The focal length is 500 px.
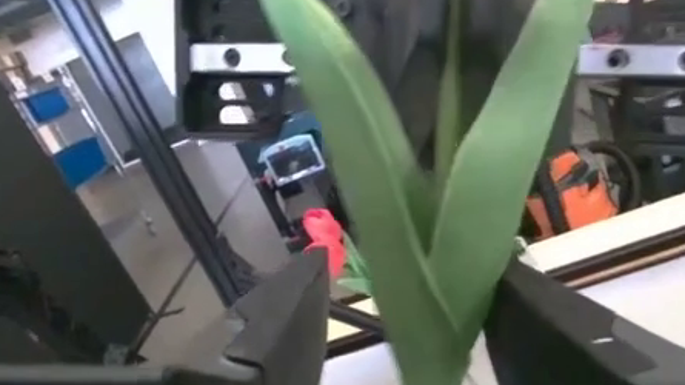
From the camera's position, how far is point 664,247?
2.385 feet

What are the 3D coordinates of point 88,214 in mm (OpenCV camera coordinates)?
(-1510, 131, 3014)

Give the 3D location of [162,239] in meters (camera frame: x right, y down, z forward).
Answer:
(-1.514, 0.393, 4.263)

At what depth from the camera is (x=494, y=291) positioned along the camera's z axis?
9.4 cm

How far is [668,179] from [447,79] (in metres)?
2.433

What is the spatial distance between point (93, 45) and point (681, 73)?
0.633 meters

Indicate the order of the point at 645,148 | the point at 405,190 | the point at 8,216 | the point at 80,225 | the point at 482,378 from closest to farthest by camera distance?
the point at 405,190
the point at 645,148
the point at 482,378
the point at 8,216
the point at 80,225

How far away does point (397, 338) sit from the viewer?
0.094 m

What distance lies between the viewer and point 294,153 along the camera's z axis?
2.684 meters

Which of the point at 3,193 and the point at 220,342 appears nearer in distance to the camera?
the point at 220,342

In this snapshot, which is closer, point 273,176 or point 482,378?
point 482,378

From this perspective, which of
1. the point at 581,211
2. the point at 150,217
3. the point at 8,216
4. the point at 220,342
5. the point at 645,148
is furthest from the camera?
the point at 150,217

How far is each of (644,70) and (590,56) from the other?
0.64 inches

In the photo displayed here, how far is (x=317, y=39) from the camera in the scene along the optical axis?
0.080 meters

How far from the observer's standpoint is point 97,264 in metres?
2.904

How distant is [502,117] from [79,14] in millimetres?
647

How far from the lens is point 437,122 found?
94mm

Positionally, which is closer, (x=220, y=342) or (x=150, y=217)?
(x=220, y=342)

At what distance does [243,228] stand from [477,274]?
145.00 inches

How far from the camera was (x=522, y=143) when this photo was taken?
0.084 meters

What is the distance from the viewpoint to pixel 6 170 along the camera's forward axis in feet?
8.369

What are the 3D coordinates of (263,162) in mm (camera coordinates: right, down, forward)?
(-421, -164, 2712)
